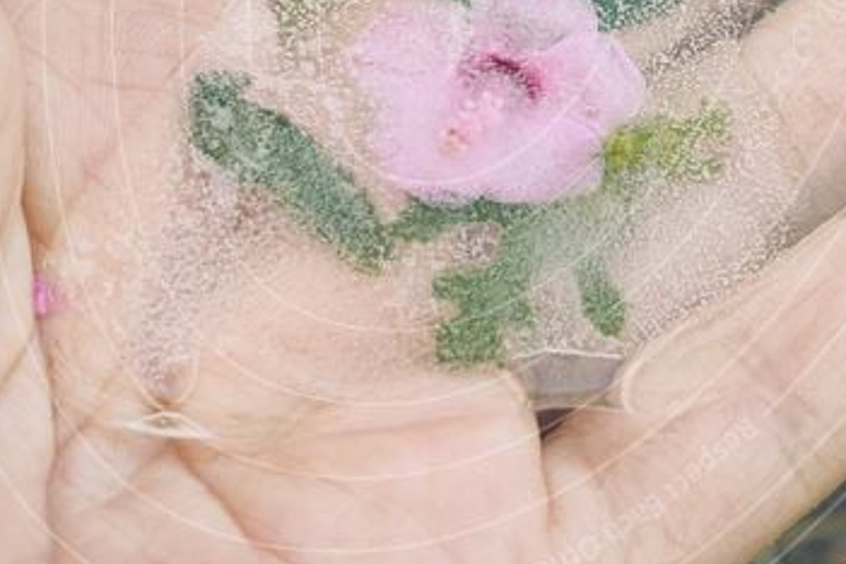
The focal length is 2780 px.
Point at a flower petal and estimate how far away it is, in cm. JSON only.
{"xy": [529, 6], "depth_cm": 25.5}
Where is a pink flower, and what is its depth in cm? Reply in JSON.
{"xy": [495, 90], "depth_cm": 25.4}
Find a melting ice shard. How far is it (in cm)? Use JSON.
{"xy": [526, 68], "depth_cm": 25.4}
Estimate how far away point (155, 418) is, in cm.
25.0
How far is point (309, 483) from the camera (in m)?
0.250
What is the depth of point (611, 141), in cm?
25.5
